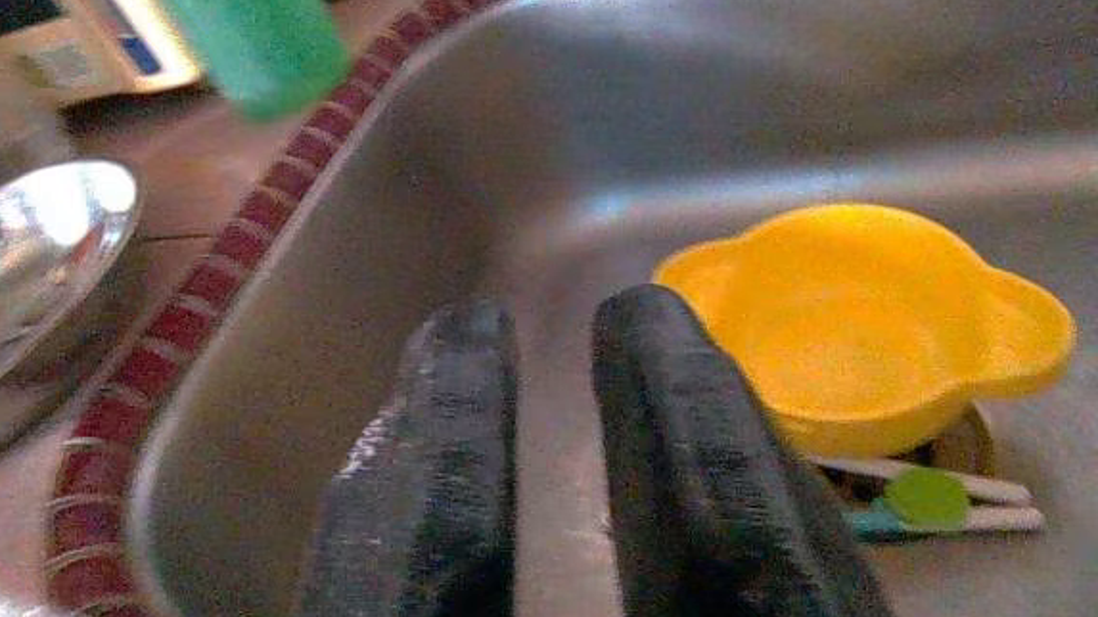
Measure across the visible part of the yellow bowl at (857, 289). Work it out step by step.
True size: about 10.0 cm
Edge pixels: (818, 206), (930, 441)
Size in the image = sqrt((930 - 818)^2 + (441 - 206)^2) = 260 px
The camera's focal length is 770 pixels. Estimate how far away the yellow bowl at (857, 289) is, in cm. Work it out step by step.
Depth = focal length * true size / size in the image = 770 * 10.0 / 260 = 29.6 cm
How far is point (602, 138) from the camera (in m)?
0.397
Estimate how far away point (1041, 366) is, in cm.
25.9
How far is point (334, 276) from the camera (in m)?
0.311
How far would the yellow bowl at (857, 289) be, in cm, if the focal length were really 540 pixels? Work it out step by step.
Depth = focal length * true size / size in the image = 540 * 10.0 / 260 = 20.8 cm
